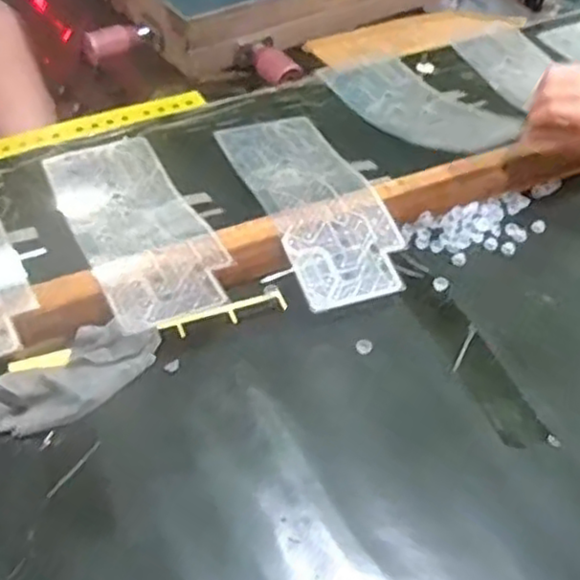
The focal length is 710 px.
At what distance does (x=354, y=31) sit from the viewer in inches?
41.03

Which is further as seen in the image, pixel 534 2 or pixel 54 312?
pixel 534 2

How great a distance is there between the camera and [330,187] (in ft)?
2.352

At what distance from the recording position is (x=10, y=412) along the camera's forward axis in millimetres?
555

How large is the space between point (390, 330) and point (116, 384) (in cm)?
24.4

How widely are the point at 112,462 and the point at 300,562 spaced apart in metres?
0.163

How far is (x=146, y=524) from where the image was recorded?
518 millimetres

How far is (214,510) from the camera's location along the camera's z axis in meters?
0.530

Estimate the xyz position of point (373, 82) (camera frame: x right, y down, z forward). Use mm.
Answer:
(106, -261, 898)

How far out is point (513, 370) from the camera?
625 mm

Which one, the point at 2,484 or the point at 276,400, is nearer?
the point at 2,484

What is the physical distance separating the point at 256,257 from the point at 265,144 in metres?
0.196

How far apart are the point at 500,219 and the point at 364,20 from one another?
456mm

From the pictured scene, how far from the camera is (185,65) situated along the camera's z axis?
0.944 metres

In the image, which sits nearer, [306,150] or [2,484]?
[2,484]

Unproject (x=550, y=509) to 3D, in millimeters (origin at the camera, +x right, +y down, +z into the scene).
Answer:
(203, 171, 544)

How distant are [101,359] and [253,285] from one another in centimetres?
15.4

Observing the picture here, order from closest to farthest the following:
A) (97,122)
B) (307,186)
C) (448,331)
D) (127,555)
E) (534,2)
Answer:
(127,555) → (448,331) → (307,186) → (97,122) → (534,2)

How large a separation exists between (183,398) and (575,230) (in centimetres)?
45.0

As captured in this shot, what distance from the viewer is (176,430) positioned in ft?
1.863

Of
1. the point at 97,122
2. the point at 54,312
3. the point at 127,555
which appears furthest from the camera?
the point at 97,122

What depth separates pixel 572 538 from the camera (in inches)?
21.00

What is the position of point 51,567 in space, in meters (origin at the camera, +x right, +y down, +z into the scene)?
(-0.169, 0.196, 0.491)
